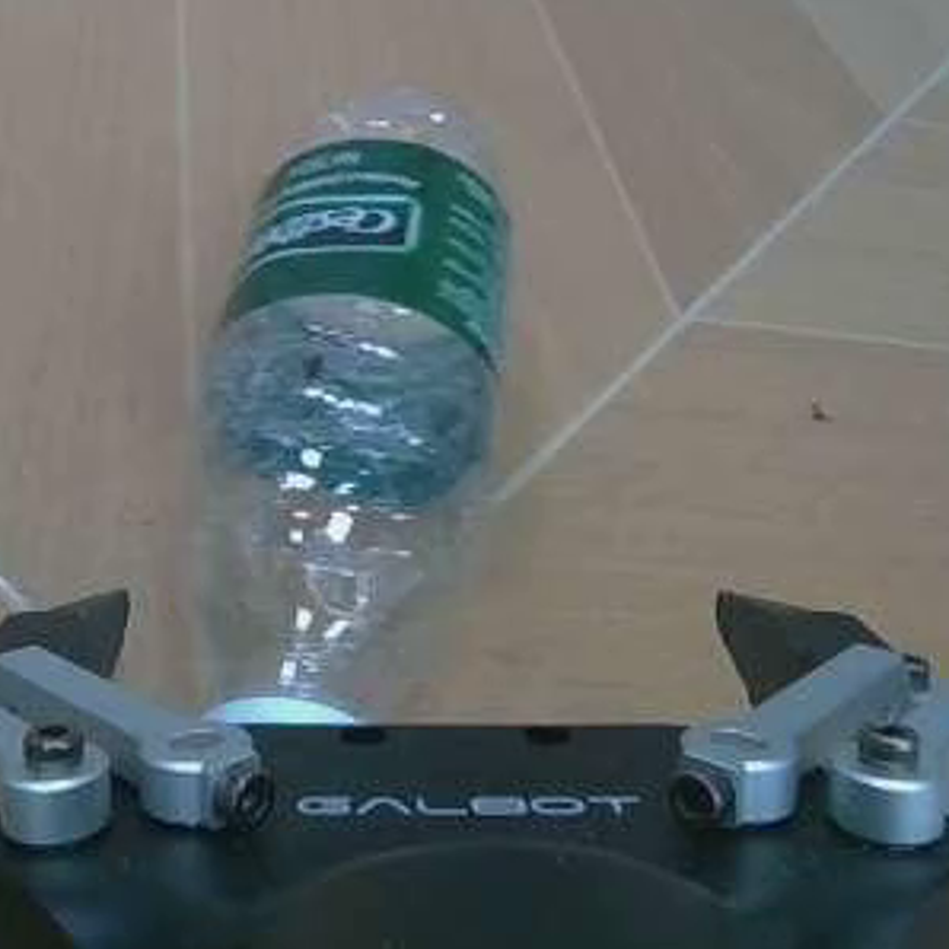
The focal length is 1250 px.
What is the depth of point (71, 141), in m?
0.348
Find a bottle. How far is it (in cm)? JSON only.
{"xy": [355, 361], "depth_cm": 23.0}
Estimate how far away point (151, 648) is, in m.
0.238
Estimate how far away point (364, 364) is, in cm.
23.0
